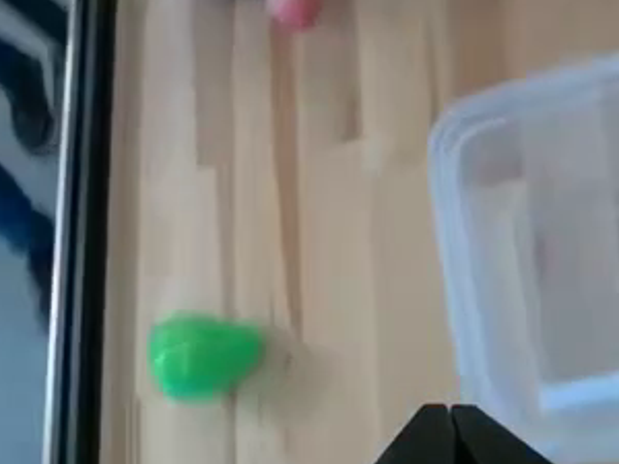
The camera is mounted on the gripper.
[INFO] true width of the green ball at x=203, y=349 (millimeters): 61
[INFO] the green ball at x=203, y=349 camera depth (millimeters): 367
